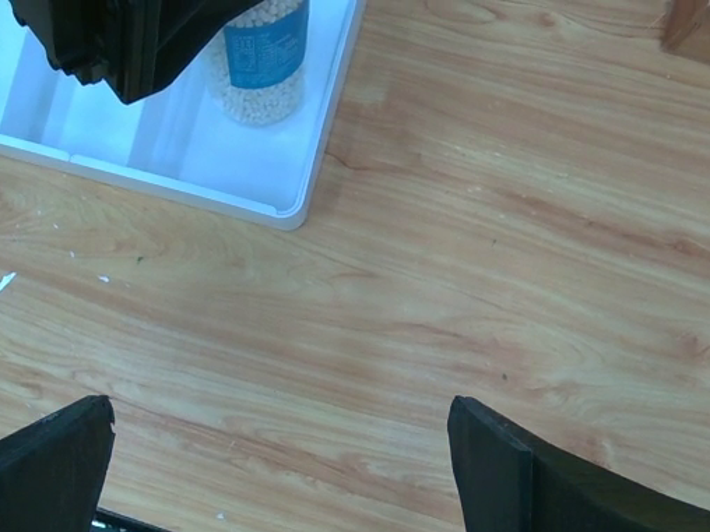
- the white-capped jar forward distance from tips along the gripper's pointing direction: 0.209 m
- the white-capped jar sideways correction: 0.017 m to the left
